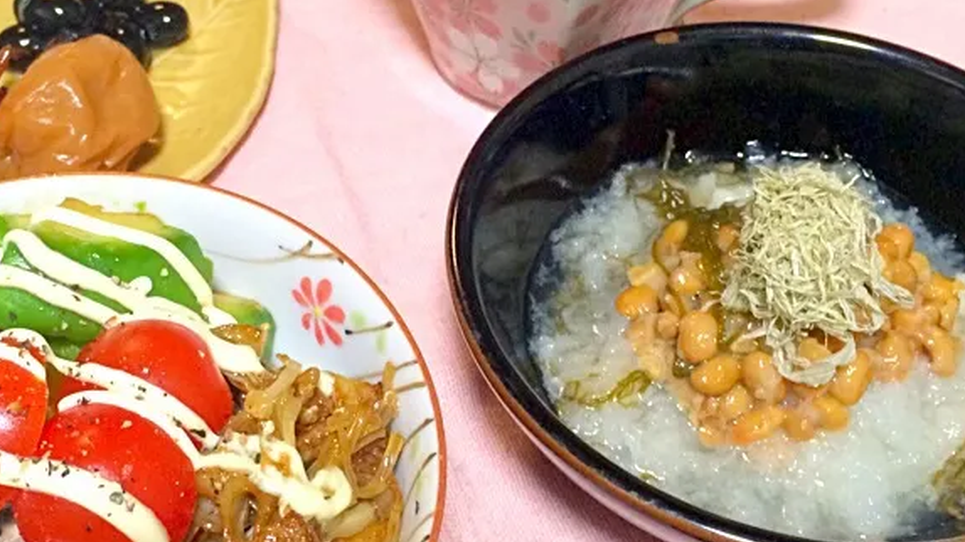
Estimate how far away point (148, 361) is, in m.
0.216
